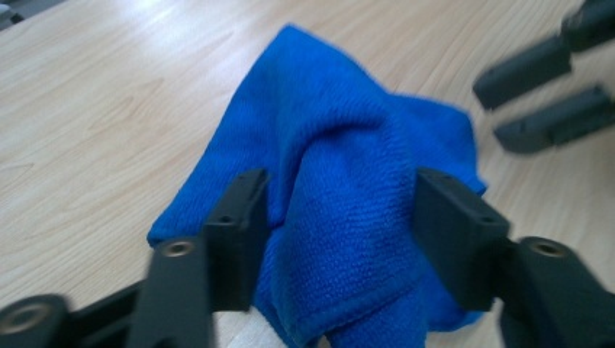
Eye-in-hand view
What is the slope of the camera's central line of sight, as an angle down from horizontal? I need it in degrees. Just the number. 56
